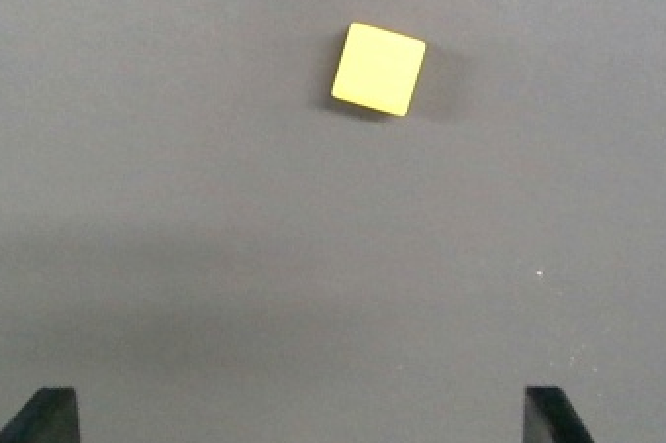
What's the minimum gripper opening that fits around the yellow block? Side to side, the width of the yellow block is about 0.049 m.
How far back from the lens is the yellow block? The distance from the camera to the yellow block is 0.485 m.
